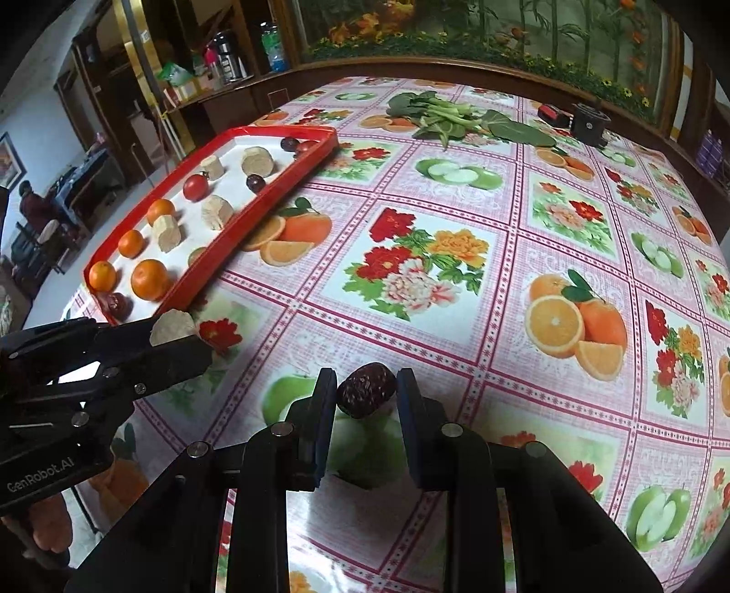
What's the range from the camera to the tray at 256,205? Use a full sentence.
The depth at the tray at 256,205 is 21 cm.
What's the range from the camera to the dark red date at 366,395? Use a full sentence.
The range from the camera to the dark red date at 366,395 is 11 cm.
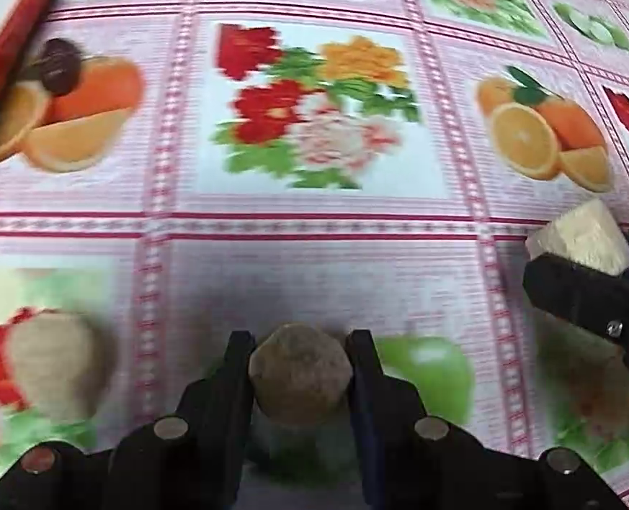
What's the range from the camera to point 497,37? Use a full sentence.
The depth at point 497,37 is 23 cm.
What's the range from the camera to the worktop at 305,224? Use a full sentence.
The range from the camera to the worktop at 305,224 is 15 cm.
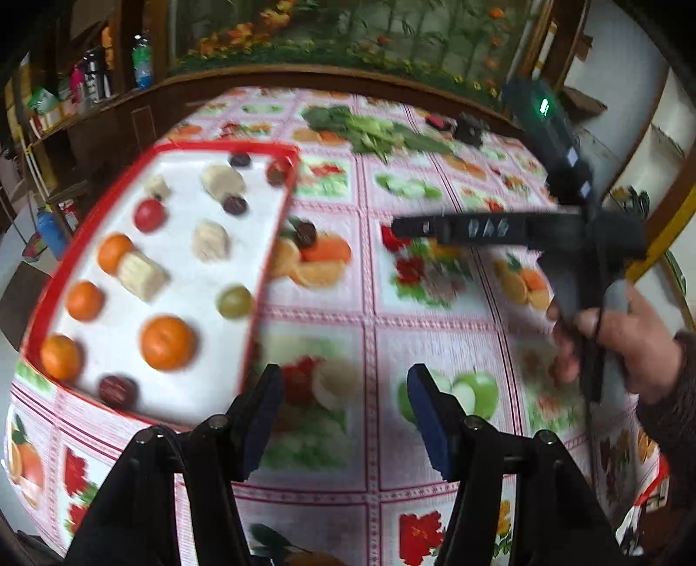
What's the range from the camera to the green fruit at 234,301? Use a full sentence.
The depth at the green fruit at 234,301 is 16 cm.
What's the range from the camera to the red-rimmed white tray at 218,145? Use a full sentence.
The range from the camera to the red-rimmed white tray at 218,145 is 26 cm.
